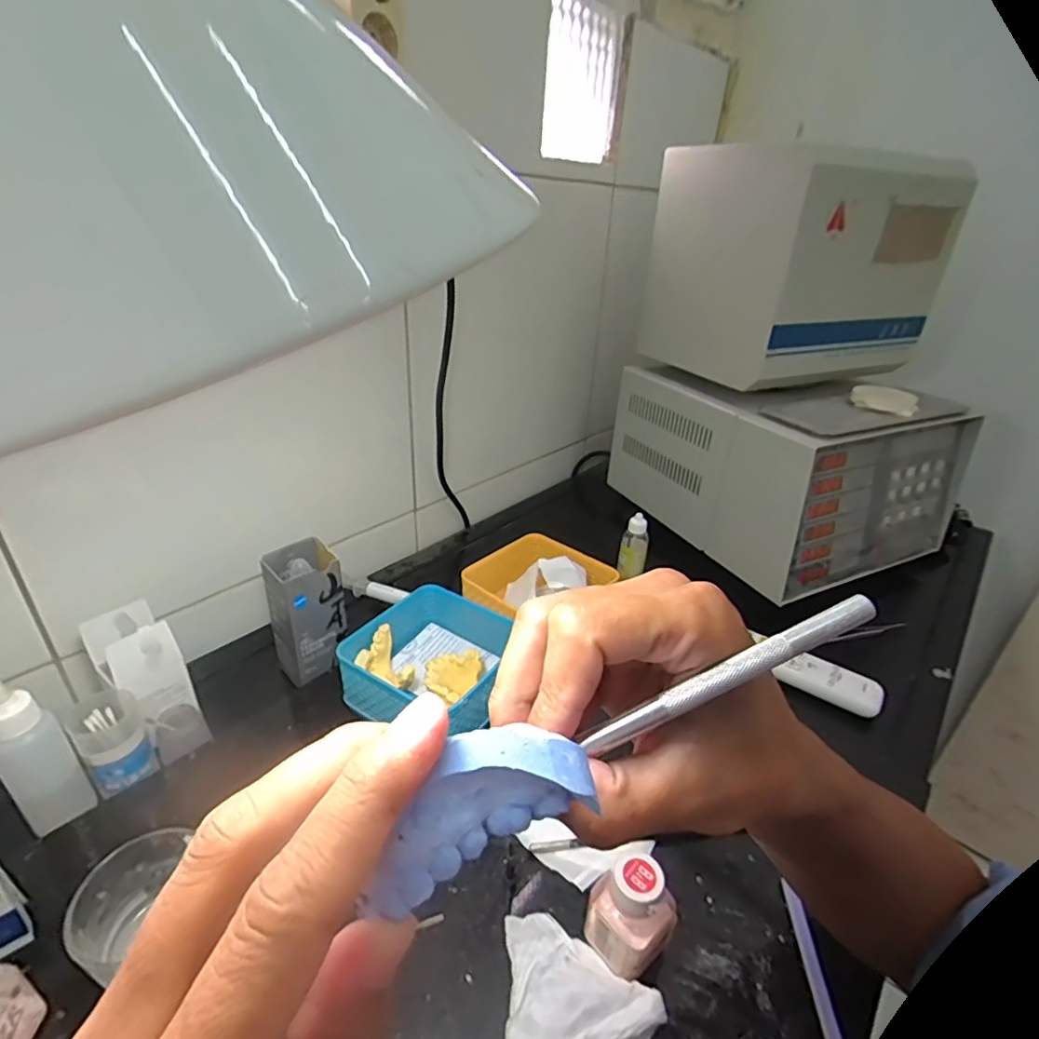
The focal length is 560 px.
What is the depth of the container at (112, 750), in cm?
44.7
